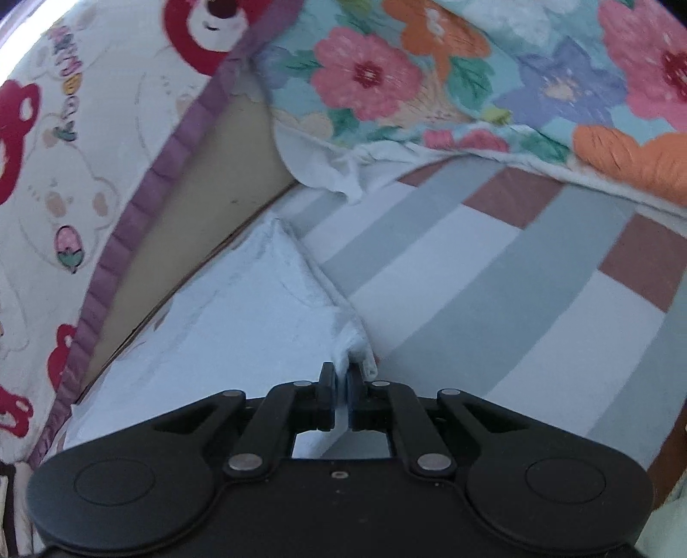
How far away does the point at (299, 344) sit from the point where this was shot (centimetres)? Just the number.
22.0

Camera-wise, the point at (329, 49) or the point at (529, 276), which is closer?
point at (529, 276)

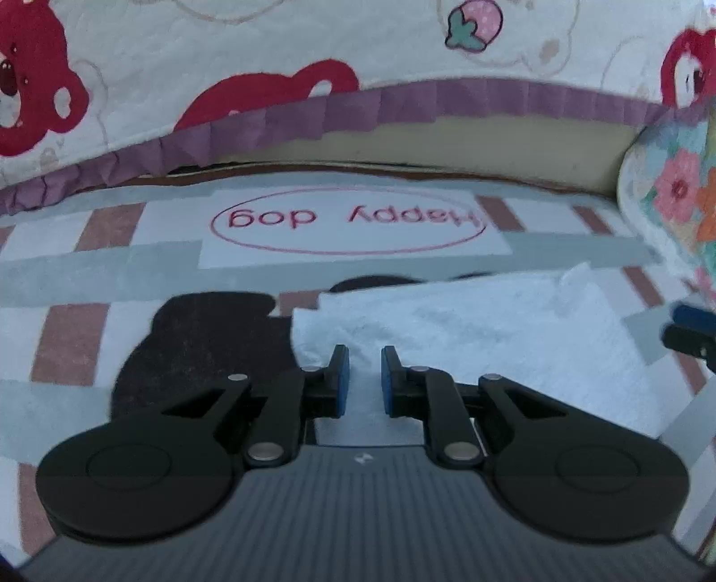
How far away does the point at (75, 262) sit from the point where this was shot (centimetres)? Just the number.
21.9

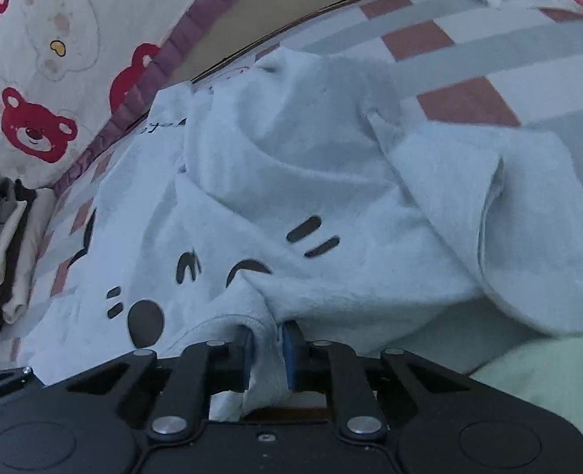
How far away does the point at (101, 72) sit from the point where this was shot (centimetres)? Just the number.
51.3

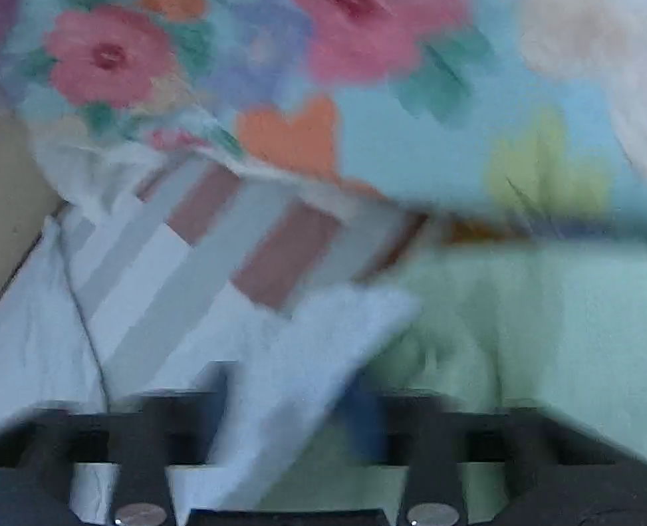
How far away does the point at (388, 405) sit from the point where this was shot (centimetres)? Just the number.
9.2

